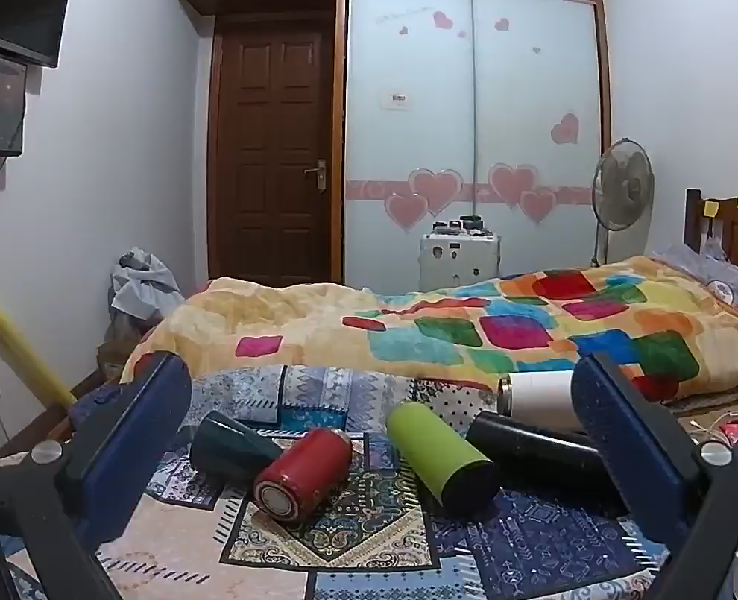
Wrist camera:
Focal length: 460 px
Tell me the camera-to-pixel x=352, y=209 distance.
92.2 inches

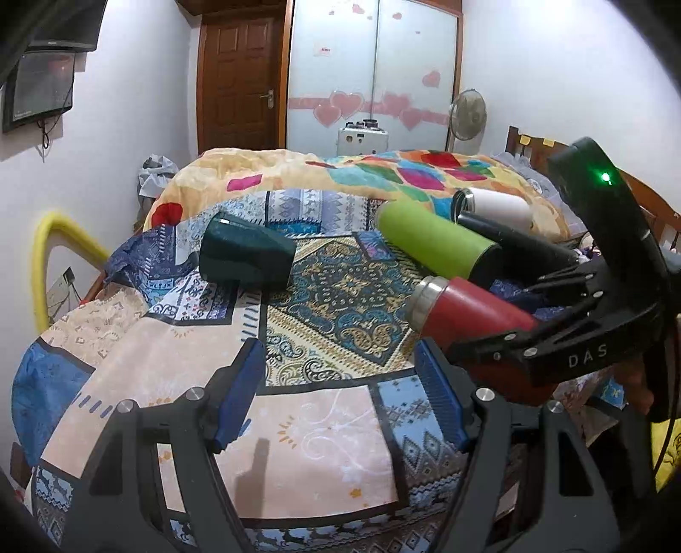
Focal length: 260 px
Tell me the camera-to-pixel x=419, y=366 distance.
4.3 inches

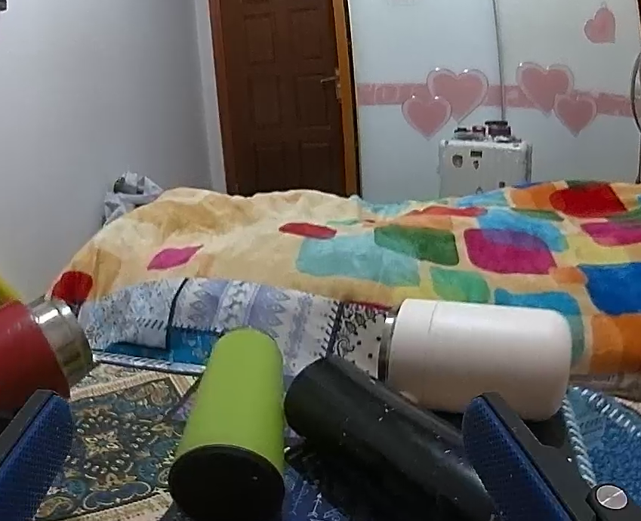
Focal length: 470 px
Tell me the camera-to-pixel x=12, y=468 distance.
2.8 inches

